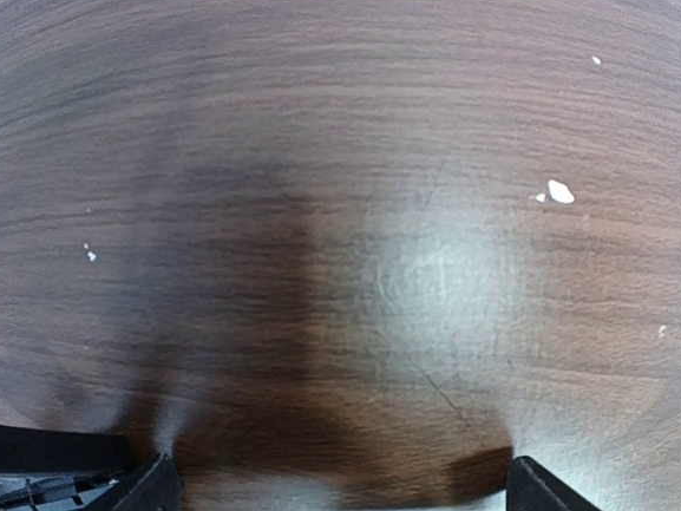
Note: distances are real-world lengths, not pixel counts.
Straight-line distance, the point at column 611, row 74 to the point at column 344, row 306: 10.8cm.
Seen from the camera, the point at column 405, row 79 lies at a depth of 9.5cm.
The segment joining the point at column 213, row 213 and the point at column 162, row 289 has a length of 2.4cm.
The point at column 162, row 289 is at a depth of 9.4cm.
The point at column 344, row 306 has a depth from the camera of 9.3cm.
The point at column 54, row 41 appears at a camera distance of 9.8cm.
